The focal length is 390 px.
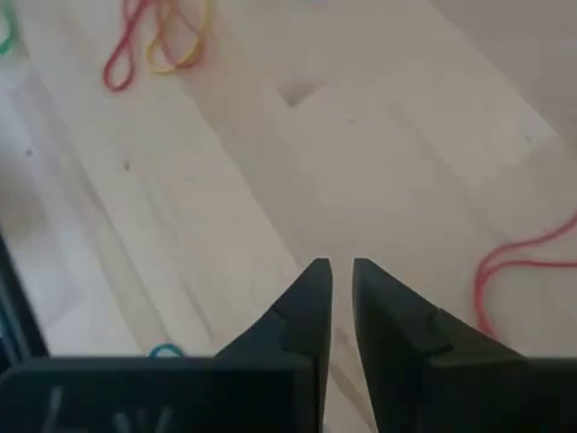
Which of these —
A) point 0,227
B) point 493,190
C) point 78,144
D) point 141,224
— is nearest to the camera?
point 493,190

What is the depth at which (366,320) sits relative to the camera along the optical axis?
0.093m

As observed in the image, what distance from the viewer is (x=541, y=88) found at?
18.0 centimetres

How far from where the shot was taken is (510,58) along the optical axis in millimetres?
186

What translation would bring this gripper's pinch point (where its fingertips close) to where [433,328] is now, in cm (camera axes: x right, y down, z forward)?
(0.9, 0.1, -4.3)

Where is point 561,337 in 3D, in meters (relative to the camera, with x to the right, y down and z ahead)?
(0.121, 0.053, 0.166)

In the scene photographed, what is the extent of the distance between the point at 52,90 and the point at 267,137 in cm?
18.5

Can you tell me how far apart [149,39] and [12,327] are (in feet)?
0.729

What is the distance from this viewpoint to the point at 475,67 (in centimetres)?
19.2

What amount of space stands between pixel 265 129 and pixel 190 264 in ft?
0.302

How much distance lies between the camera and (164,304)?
0.794 feet

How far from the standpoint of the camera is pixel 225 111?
0.793 feet

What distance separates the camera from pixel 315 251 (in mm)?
211

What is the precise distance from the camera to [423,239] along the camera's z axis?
19.2 centimetres

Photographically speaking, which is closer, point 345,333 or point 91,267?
point 345,333

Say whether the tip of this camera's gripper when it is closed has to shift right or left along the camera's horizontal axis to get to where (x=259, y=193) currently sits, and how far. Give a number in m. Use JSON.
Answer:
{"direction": "left", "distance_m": 0.032}

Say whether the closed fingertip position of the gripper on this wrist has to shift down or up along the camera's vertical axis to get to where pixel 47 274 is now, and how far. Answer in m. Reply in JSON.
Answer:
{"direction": "down", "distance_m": 0.022}

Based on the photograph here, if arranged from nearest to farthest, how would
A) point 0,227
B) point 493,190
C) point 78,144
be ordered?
point 493,190 < point 78,144 < point 0,227

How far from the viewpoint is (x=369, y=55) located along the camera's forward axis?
213 mm

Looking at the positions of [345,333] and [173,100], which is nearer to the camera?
[345,333]

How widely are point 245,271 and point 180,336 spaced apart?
0.057 m

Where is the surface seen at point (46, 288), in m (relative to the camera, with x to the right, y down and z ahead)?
(-0.168, 0.050, 0.278)

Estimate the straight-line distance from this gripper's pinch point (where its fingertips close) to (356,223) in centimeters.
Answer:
10.0

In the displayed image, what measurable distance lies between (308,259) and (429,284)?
0.209 feet

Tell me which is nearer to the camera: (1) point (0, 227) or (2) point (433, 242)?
(2) point (433, 242)

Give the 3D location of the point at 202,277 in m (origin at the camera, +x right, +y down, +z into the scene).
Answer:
(-0.051, 0.036, 0.234)
